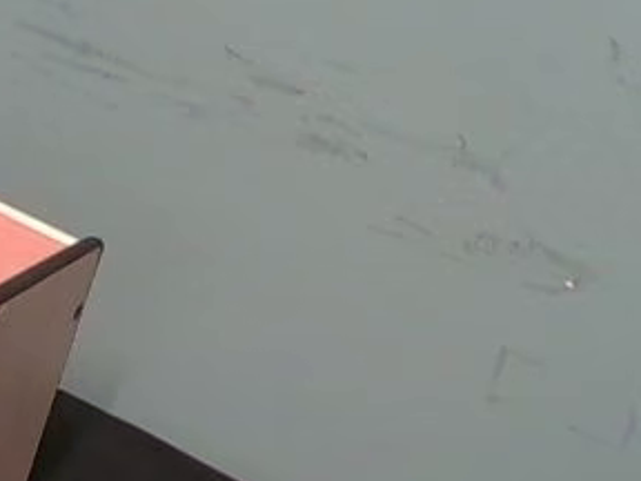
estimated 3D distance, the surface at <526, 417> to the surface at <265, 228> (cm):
14.7
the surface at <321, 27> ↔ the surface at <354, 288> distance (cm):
11.5
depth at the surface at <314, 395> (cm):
42.4
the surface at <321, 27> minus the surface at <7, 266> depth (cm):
11.7
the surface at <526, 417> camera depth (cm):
40.7
